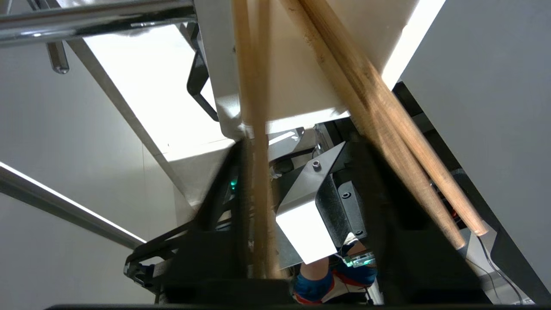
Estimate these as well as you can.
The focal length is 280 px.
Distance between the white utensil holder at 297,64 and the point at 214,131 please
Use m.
1.029
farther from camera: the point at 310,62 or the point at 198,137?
point at 198,137
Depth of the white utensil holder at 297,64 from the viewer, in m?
0.127
